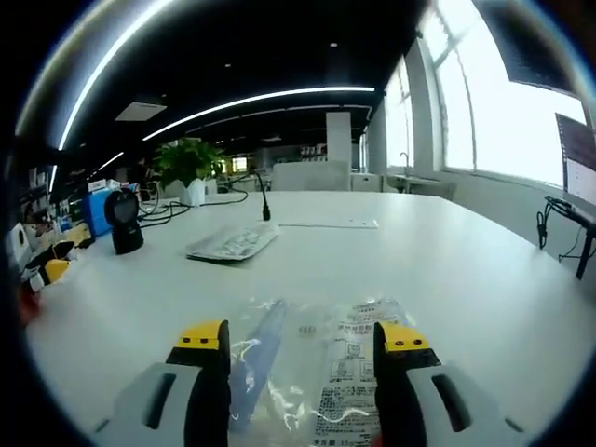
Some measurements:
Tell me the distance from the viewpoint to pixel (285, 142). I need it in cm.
508.6 cm
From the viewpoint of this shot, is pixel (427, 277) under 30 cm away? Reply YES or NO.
YES
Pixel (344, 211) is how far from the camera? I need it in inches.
21.4 in
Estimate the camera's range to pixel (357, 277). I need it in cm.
22.8 cm
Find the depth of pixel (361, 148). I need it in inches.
211.5 in
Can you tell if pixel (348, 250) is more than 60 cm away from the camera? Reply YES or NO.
NO
